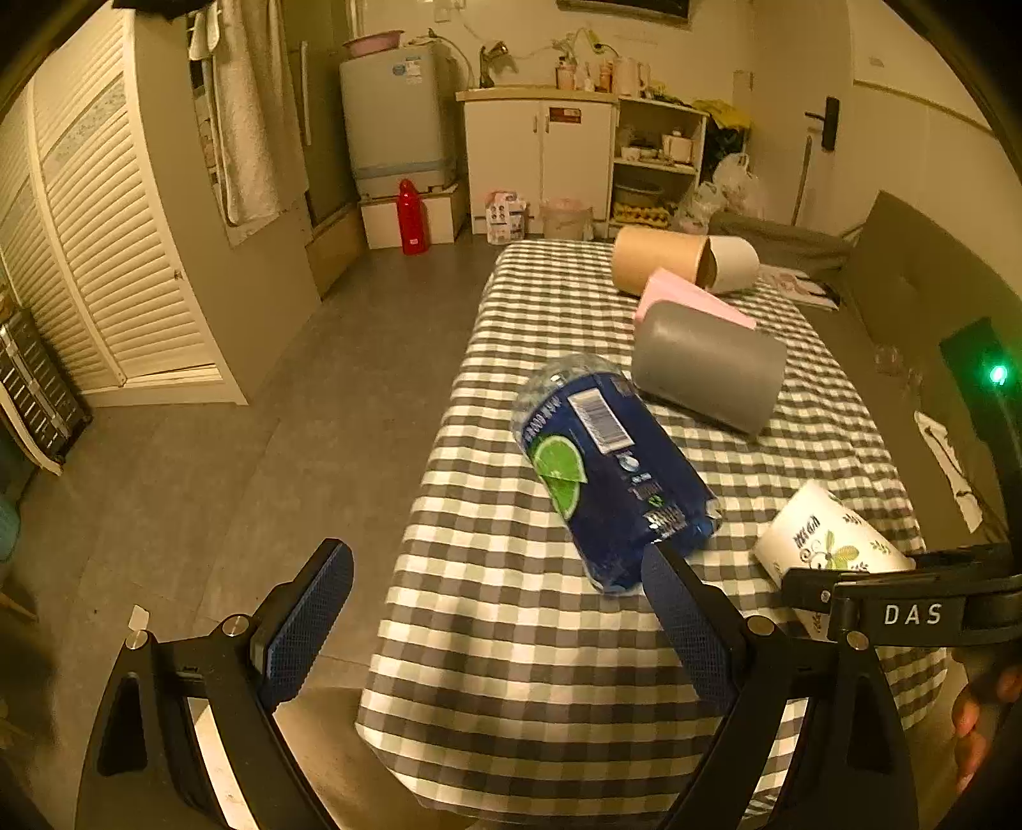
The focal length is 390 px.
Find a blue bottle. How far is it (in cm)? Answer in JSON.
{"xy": [607, 467], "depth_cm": 15.6}
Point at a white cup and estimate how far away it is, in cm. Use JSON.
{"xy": [735, 262], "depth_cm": 34.7}
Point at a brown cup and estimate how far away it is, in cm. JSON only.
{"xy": [658, 259], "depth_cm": 31.4}
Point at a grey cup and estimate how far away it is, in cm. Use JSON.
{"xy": [709, 364], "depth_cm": 21.9}
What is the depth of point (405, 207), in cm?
157.8
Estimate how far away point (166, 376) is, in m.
1.021
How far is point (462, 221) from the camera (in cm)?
185.5
